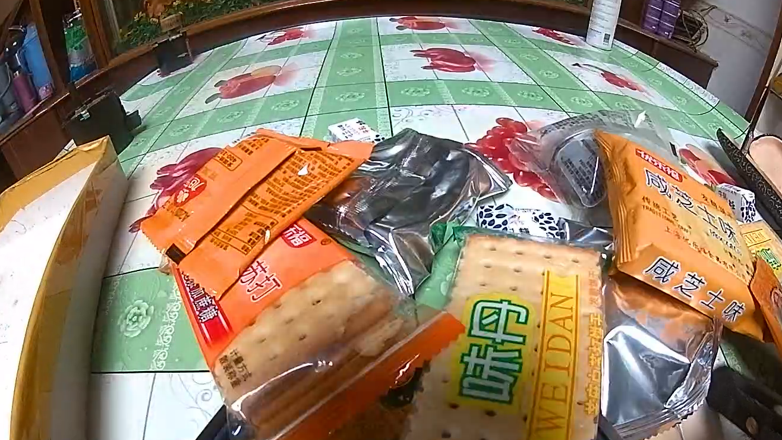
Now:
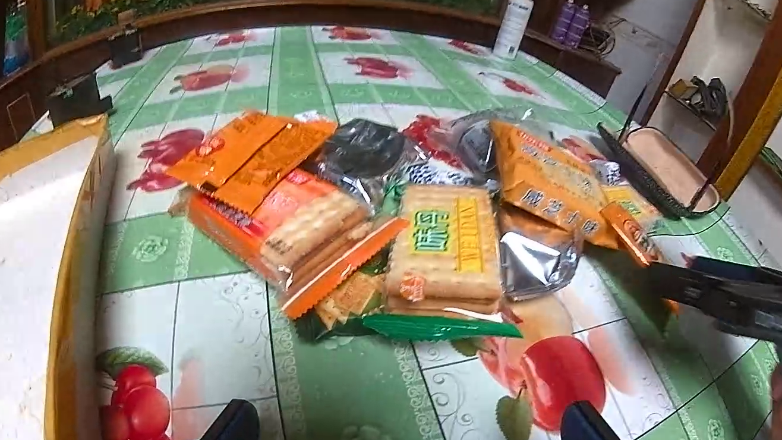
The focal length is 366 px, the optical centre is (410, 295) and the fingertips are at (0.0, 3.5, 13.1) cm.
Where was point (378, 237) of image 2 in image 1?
[403, 354]
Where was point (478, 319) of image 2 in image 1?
out of view
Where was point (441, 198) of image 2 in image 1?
[521, 272]
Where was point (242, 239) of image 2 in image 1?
[202, 341]
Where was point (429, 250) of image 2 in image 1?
[482, 398]
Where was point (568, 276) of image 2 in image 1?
[696, 392]
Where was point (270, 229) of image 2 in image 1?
[234, 331]
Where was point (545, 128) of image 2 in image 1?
[665, 139]
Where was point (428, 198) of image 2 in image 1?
[500, 268]
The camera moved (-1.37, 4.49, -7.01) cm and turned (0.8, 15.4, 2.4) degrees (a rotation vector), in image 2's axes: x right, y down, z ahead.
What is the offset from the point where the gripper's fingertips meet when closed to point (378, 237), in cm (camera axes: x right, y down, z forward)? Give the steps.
Match in image 1: (403, 354)
Lens distortion: small
With the camera's turn undone = (403, 354) rotated by (-0.8, -15.4, -2.4) degrees = (304, 364)
Shift in y = 364 - 237 = 127 px
Pixels from centre = 364 - 295 = 69 px
Depth = (focal length * move down - pixels from centre * move ahead) / shift = (366 * 4.49 - 69 * (-7.01)) / 127 = (1643.34 - (-483.69)) / 127 = 2127.03 / 127 = 16.7 cm
Right of the camera = (x - centre x) * depth / focal length = (378 - 410) * 16.7 / 366 = -1.5 cm
Down from the camera = (y - centre y) * depth / focal length = (237 - 295) * 16.7 / 366 = -2.6 cm
From the fingertips = (right, down, depth) - fingertips = (-1.5, -2.6, 16.7) - (0.0, 3.5, 13.1) = (-1.5, -6.1, 3.6) cm
Would closing now pinch that exact spot? no
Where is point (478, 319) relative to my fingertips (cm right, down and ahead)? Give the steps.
Match in image 1: out of view, so can't triangulate
Depth: about 14.6 cm
Right of the camera = (x - centre x) * depth / focal length = (478 - 410) * 14.6 / 366 = 2.7 cm
Down from the camera = (y - centre y) * depth / focal length = (319 - 295) * 14.6 / 366 = 1.0 cm
From the fingertips = (right, down, depth) - fingertips = (2.7, 1.0, 14.6) - (0.0, 3.5, 13.1) = (2.7, -2.5, 1.5) cm
Would closing now pinch that exact spot? no
